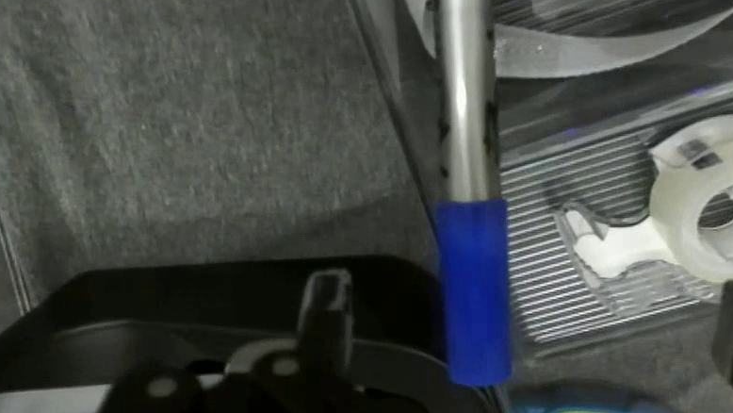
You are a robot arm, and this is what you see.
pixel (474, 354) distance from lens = 184 millimeters
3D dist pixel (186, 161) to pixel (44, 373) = 78 millimeters
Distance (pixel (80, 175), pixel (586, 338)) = 188 millimeters
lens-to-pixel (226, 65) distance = 220 millimeters
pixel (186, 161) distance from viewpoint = 236 millimeters
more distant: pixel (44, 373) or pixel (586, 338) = pixel (586, 338)
